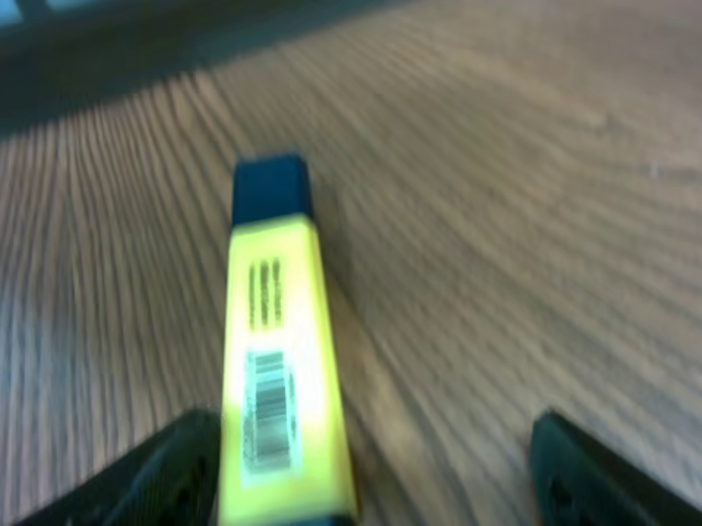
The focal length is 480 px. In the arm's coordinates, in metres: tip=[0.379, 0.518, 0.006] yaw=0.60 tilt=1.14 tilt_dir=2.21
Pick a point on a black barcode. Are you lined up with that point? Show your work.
Black barcode: pixel (271, 415)
Spot straight below the gripper: (383, 454)
Offset right in the picture ≈ -0.021 m
Offset up in the picture ≈ 0.002 m
Picture right, in the arm's axes = (cos(yaw), sin(yaw)) = (cos(0.60), sin(0.60)) = (0.825, 0.565)
Picture up, in the arm's axes = (-sin(yaw), cos(yaw)) = (-0.565, 0.825)
Move = offset right × picture right + offset up × picture up = -0.021 × (0.825, 0.565) + 0.002 × (-0.565, 0.825) = (-0.018, -0.010) m
New position = tip + move = (0.379, 0.518) + (-0.018, -0.010) = (0.361, 0.508) m
Length of the move = √((-0.018)² + (-0.010)²) = 0.021 m
Lined up (within 0.02 m)? 0.021 ≥ 0.02, so no
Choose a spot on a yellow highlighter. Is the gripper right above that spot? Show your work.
Yellow highlighter: pixel (287, 475)
Spot straight below the gripper: (383, 454)
Offset right in the picture ≈ -0.016 m
Offset up in the picture ≈ -0.010 m
Picture right, in the arm's axes = (cos(yaw), sin(yaw)) = (cos(0.60), sin(0.60)) = (0.825, 0.565)
Picture up, in the arm's axes = (-sin(yaw), cos(yaw)) = (-0.565, 0.825)
Move = offset right × picture right + offset up × picture up = -0.016 × (0.825, 0.565) + (-0.010) × (-0.565, 0.825) = (-0.008, -0.017) m
New position = tip + move = (0.379, 0.518) + (-0.008, -0.017) = (0.371, 0.501) m
Length of the move = √((-0.008)² + (-0.017)²) = 0.019 m
Lined up (within 0.02 m)? 0.019 < 0.02, so yes
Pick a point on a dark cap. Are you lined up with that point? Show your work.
Dark cap: pixel (271, 180)
Spot straight below the gripper: (383, 454)
Offset right in the picture ≈ -0.033 m
Offset up in the picture ≈ 0.076 m
Picture right, in the arm's axes = (cos(yaw), sin(yaw)) = (cos(0.60), sin(0.60)) = (0.825, 0.565)
Picture up, in the arm's axes = (-sin(yaw), cos(yaw)) = (-0.565, 0.825)
Move = offset right × picture right + offset up × picture up = -0.033 × (0.825, 0.565) + 0.076 × (-0.565, 0.825) = (-0.070, 0.044) m
New position = tip + move = (0.379, 0.518) + (-0.070, 0.044) = (0.309, 0.562) m
Length of the move = √((-0.070)² + 0.044²) = 0.083 m
Lined up (within 0.02 m)? 0.083 ≥ 0.02, so no
